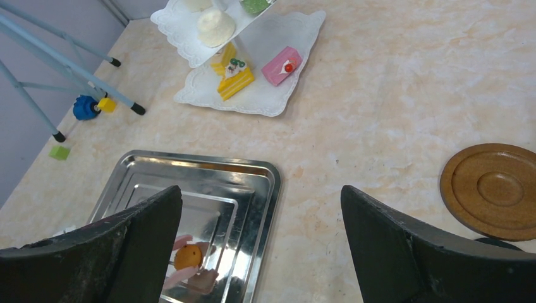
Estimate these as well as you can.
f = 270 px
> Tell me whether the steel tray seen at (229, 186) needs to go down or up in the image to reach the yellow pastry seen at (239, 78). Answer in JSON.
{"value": "up"}
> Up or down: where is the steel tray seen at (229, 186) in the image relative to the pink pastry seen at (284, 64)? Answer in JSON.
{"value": "down"}
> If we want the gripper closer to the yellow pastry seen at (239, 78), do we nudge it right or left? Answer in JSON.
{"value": "left"}
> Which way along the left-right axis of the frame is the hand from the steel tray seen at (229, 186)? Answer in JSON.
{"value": "right"}
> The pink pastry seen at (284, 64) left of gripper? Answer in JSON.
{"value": false}
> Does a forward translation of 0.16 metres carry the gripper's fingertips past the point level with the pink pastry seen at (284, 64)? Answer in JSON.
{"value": false}
